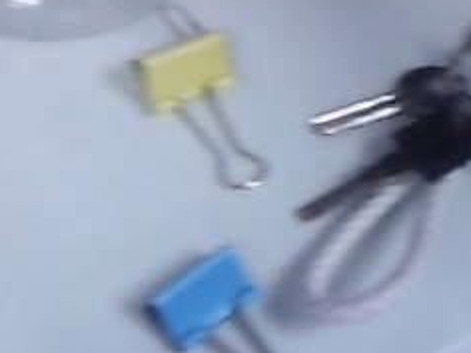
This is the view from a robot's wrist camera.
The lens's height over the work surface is 0.216 m.
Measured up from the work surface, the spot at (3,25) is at 0.000 m.
